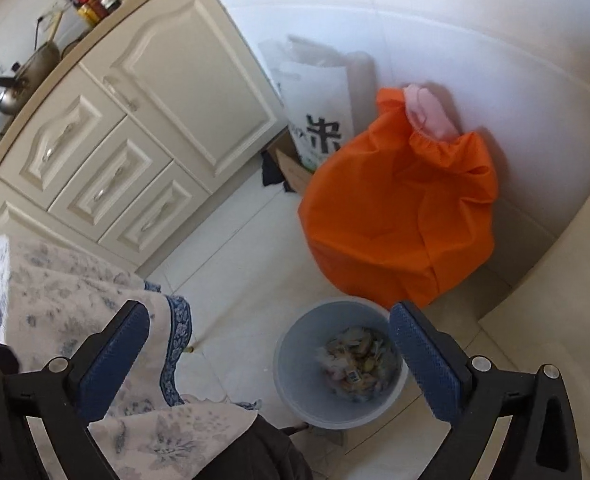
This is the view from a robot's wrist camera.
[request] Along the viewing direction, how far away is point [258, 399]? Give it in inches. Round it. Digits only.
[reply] 30
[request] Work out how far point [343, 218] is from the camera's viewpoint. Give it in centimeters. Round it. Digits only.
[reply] 48
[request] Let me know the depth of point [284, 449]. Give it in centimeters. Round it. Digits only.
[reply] 30
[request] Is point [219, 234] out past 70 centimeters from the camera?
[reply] Yes.
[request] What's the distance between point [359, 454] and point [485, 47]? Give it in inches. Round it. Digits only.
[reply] 34
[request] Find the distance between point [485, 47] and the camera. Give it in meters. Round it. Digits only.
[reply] 0.25
